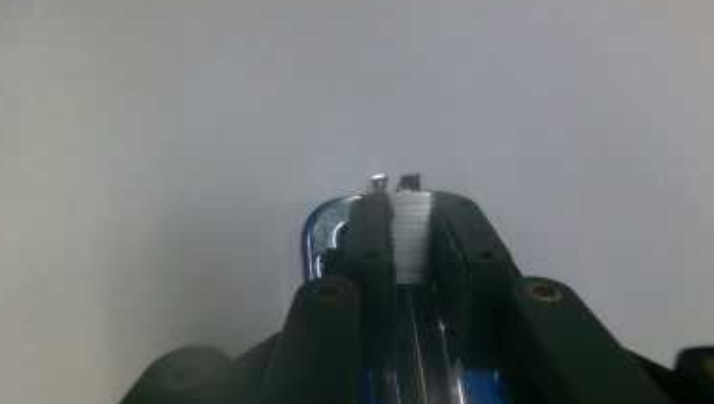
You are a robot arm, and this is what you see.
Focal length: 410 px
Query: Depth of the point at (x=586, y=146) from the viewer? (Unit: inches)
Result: I'd say 6.4 inches.
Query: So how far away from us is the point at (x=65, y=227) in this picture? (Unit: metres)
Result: 0.147 metres.
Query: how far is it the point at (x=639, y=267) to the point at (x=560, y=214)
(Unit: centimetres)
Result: Estimated: 3.4 centimetres.
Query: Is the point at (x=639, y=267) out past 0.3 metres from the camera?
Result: No
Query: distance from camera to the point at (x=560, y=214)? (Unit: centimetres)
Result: It's roughly 15.3 centimetres from the lens.
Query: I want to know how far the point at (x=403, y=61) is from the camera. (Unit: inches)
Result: Depth: 6.9 inches.
